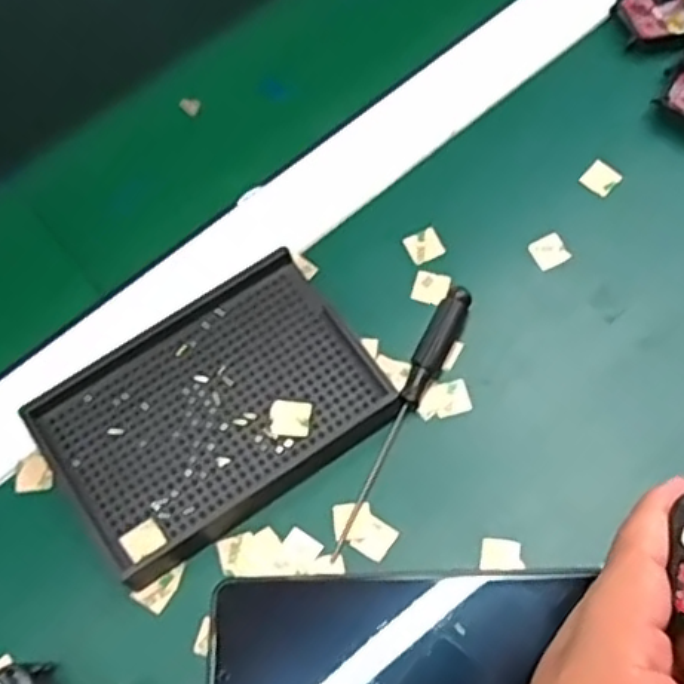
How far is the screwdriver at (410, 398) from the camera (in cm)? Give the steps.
Opposite edges: (464, 287), (331, 557)
True size across the view: about 13.1 cm
Size in the image = sqrt((464 - 331)^2 + (557 - 287)^2) = 301 px
Focal length: about 870 px
Depth = focal length * true size / size in the image = 870 * 13.1 / 301 = 37.9 cm
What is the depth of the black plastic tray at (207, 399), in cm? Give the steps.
Opposite edges: (75, 503), (348, 327)
True size across the view: about 14.2 cm
Size in the image = sqrt((348 - 75)^2 + (503 - 327)^2) = 325 px
Depth = focal length * true size / size in the image = 870 * 14.2 / 325 = 38.0 cm
